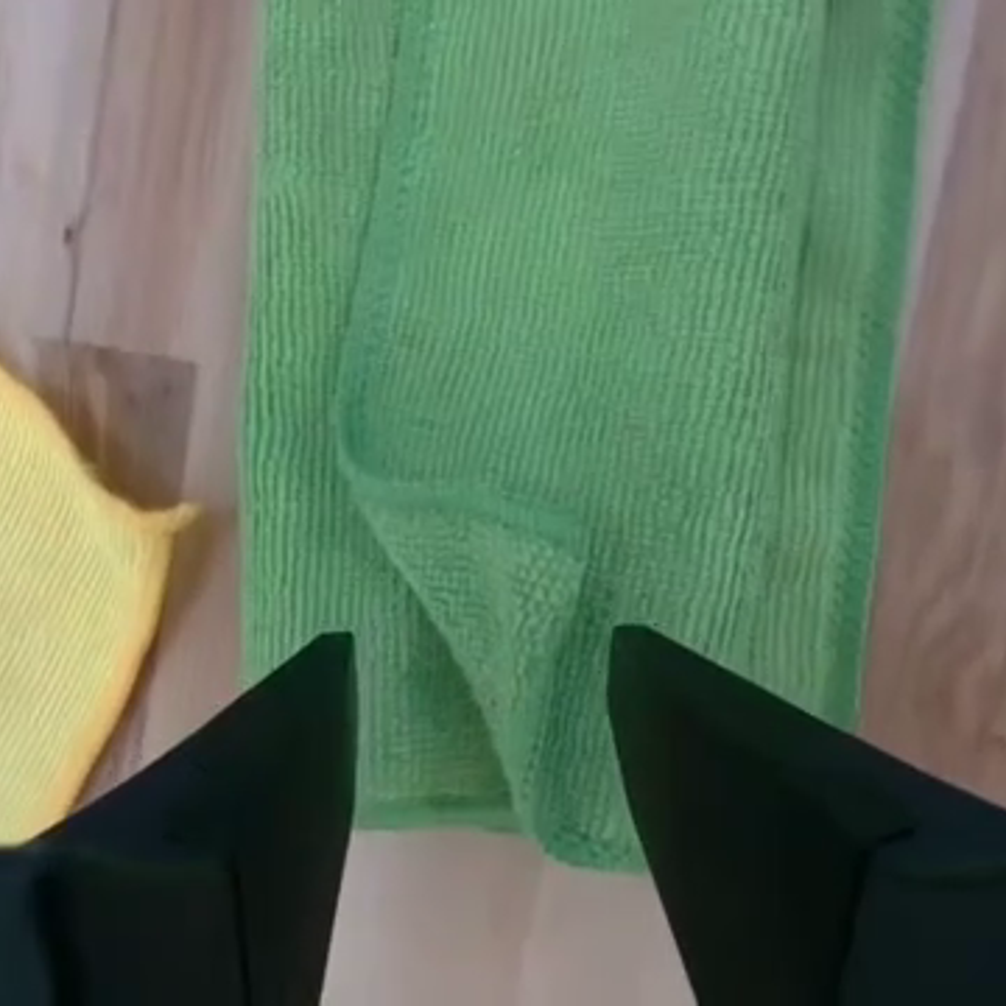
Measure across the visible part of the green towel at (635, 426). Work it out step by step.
Physical size ≈ 11.5 cm
Edges: (245, 406), (885, 440)
Size in the image = √((885 - 245)² + (440 - 406)²) = 641 px
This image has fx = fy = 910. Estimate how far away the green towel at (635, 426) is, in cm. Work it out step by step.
Depth = focal length × physical size / size in the image = 910 × 11.5 / 641 = 16.3 cm
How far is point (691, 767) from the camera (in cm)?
8.2
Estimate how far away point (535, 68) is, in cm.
16.5
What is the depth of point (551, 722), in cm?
16.1
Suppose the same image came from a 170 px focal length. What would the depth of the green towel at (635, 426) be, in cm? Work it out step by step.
Depth = focal length × physical size / size in the image = 170 × 11.5 / 641 = 3.0 cm
